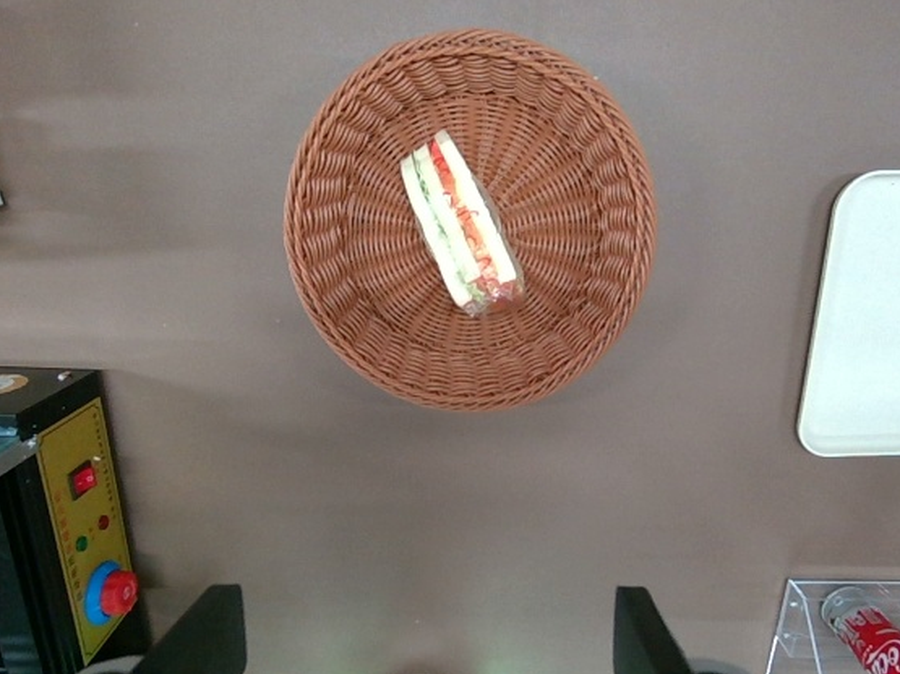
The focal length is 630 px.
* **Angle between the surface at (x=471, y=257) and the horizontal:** 43 degrees
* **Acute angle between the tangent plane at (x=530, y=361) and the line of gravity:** 35 degrees
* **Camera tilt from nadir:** 15 degrees
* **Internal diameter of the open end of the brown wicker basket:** 271 millimetres
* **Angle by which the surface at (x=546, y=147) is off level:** 5 degrees
